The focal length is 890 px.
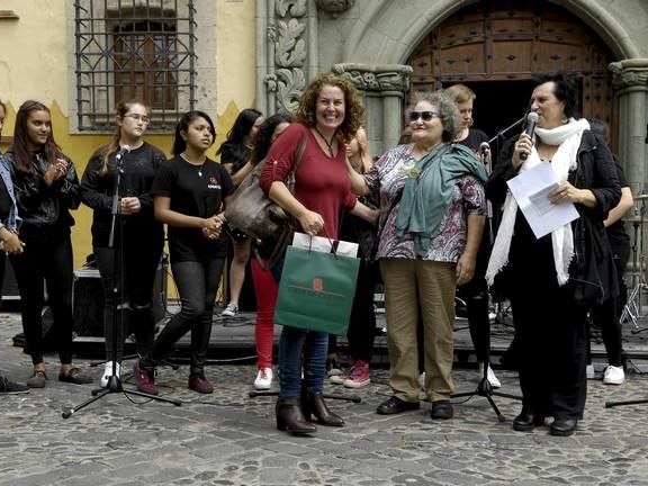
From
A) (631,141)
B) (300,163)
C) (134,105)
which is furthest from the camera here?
(631,141)

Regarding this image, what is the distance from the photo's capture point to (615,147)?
10442mm

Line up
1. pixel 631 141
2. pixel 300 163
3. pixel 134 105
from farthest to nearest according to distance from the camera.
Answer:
1. pixel 631 141
2. pixel 134 105
3. pixel 300 163

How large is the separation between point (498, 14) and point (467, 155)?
225 inches

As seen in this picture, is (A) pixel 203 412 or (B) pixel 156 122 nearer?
(A) pixel 203 412

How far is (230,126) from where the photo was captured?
10575 millimetres

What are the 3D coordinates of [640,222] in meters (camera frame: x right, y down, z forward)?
(3.26, -0.21, 9.07)

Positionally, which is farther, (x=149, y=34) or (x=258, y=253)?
(x=149, y=34)

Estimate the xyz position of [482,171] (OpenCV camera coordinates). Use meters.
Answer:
(0.95, -0.43, 5.33)

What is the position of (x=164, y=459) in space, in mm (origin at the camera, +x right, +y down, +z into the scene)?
(-814, 1108, 4542)

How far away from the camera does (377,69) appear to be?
1024 cm

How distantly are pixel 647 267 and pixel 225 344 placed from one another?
17.3 ft

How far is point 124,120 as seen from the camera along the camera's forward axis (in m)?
6.32

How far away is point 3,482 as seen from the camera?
165 inches

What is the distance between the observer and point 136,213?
244 inches

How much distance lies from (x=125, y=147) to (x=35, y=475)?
2258 millimetres

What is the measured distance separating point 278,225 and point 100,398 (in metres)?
1.90

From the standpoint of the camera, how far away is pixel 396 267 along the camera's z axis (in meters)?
5.41

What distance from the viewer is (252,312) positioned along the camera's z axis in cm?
926

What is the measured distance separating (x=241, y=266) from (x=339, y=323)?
4.02 m

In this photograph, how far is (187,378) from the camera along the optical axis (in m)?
6.78

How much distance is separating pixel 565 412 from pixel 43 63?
809 cm
